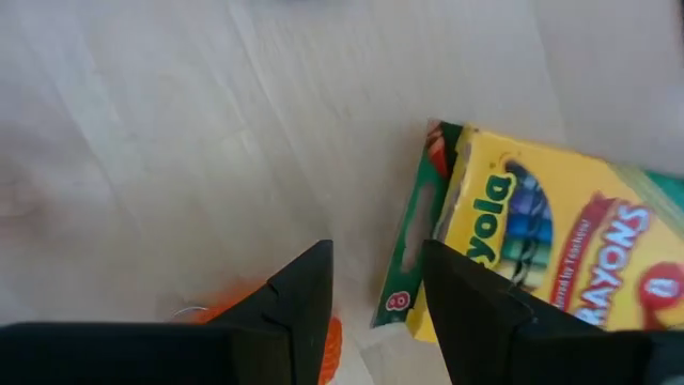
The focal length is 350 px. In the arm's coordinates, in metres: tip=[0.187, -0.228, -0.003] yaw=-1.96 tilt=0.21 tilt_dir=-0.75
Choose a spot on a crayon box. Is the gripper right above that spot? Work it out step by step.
Crayon box: pixel (545, 251)
Going straight down, the gripper lands at: (373, 248)
Gap right in the picture ≈ 0.056 m
Gap up in the picture ≈ 0.000 m
Picture right, in the arm's axes = (cos(yaw), sin(yaw)) = (cos(-1.96), sin(-1.96)) = (-0.379, -0.925)
Picture up, in the arm's axes = (-sin(yaw), cos(yaw)) = (0.925, -0.379)
Move = gap right × picture right + gap up × picture up = 0.056 × (-0.379, -0.925) + 0.000 × (0.925, -0.379) = (-0.021, -0.052) m
Target = tip + move = (0.187, -0.228) + (-0.021, -0.052) = (0.166, -0.280) m
Length of the move = √((-0.021)² + (-0.052)²) = 0.056 m
Lined up (within 0.02 m)? 0.056 ≥ 0.02, so no
